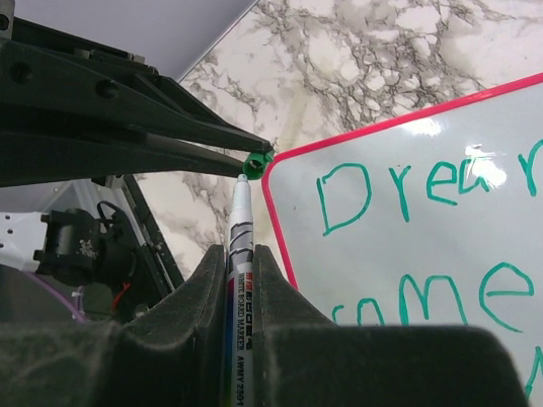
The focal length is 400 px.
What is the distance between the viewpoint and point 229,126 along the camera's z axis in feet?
0.70

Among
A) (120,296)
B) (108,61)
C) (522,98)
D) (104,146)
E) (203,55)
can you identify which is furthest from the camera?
(203,55)

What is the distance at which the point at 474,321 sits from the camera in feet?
0.95

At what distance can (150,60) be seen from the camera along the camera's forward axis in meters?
0.69

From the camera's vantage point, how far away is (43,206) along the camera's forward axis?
0.77 meters

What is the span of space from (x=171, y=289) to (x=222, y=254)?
1.428 ft

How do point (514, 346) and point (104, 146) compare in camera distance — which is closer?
point (104, 146)

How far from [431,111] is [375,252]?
111 mm

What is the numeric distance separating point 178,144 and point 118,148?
30 millimetres

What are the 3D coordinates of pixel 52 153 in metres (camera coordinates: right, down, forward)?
(-0.092, -0.021, 0.163)

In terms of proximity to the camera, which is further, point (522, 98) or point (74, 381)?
point (522, 98)

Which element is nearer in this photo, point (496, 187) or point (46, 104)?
point (46, 104)

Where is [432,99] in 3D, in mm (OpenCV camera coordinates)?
(184, -119, 458)

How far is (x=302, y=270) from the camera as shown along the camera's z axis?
33.7 cm

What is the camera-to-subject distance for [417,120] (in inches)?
11.00

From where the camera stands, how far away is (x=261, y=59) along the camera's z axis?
2.015ft

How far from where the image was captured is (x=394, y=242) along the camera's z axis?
0.30m

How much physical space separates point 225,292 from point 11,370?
8.5 centimetres

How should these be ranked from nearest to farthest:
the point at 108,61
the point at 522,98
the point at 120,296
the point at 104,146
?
the point at 104,146, the point at 108,61, the point at 522,98, the point at 120,296

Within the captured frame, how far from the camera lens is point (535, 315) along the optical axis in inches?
10.74

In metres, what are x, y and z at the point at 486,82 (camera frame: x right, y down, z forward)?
(0.234, -0.132, 0.435)

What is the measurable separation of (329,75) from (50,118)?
1.416 feet

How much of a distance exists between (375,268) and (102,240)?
1.285ft
